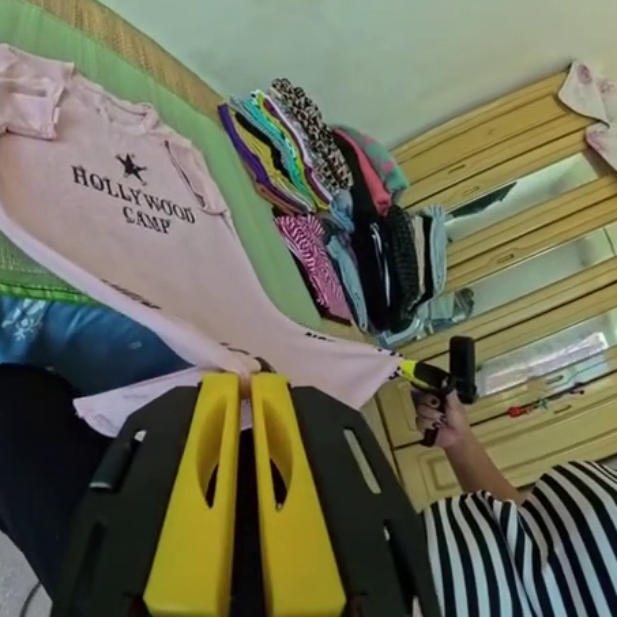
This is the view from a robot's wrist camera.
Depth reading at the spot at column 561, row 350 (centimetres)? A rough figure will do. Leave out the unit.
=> 249
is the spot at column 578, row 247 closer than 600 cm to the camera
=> yes
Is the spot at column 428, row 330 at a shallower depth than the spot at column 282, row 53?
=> no
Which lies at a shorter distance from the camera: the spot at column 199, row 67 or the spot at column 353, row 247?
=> spot at column 199, row 67
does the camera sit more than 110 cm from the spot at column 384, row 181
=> yes
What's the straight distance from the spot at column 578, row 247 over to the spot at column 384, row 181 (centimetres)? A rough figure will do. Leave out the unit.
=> 154
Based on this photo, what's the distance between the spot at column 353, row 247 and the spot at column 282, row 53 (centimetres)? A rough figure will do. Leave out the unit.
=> 125
